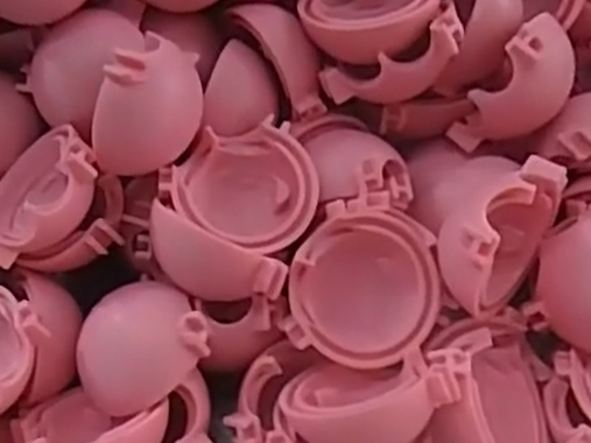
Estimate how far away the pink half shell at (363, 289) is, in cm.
17.3
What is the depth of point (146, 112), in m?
0.164
